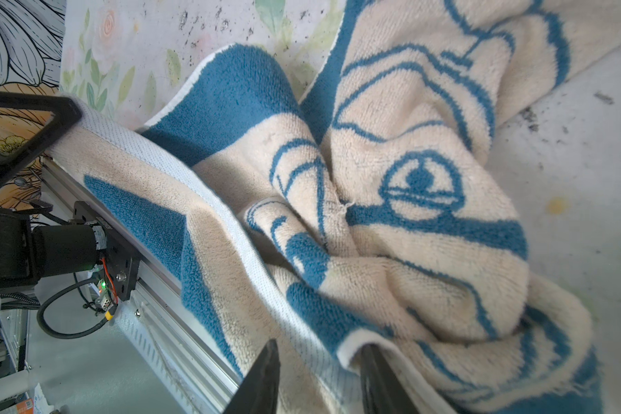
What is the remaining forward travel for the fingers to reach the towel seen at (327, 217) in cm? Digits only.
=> 4.9
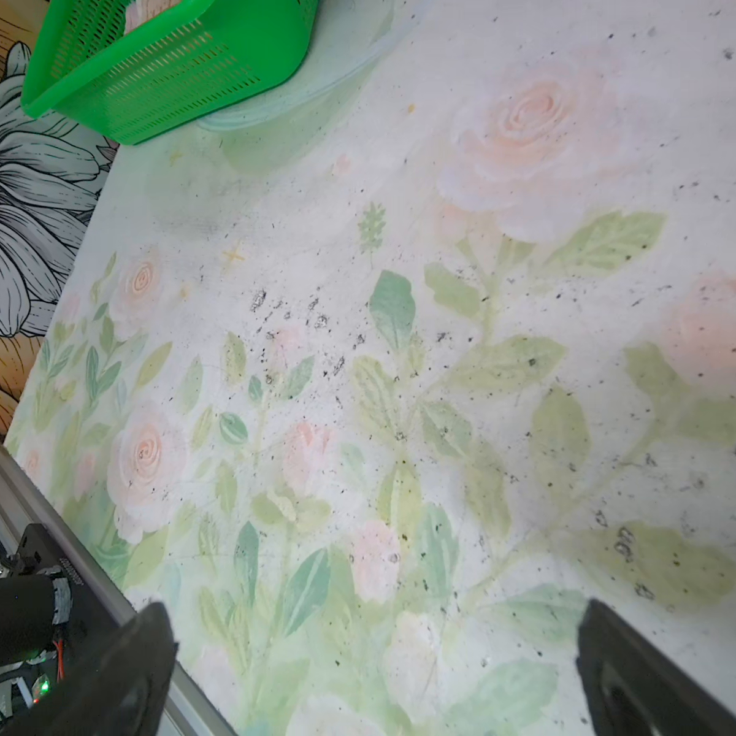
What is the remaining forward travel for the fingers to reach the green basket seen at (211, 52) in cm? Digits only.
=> 34.9
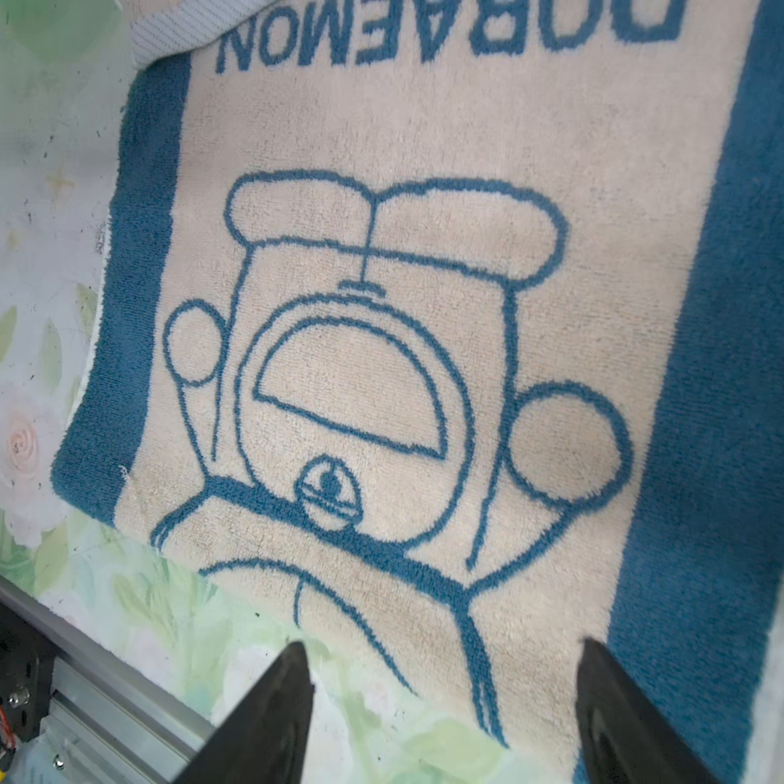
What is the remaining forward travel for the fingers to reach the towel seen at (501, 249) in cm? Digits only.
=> 11.7
